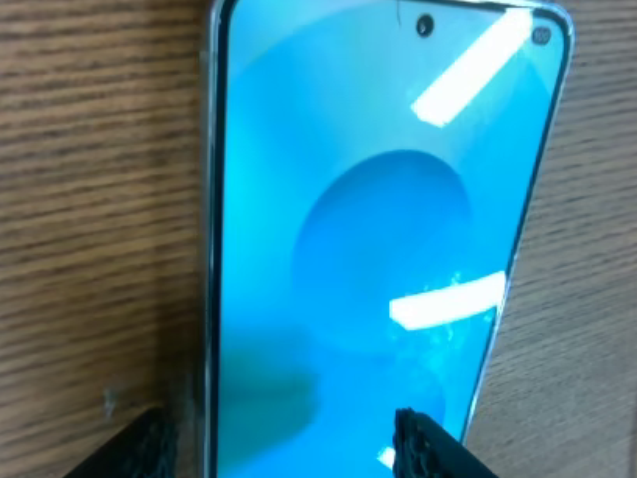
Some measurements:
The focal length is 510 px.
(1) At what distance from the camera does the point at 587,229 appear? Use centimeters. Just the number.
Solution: 14
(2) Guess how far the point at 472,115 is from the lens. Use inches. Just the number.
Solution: 4
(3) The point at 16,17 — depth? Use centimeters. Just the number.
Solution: 7
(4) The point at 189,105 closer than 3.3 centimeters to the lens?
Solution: no
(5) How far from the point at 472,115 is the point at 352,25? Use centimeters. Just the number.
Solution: 3
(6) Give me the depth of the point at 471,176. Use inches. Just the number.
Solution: 4
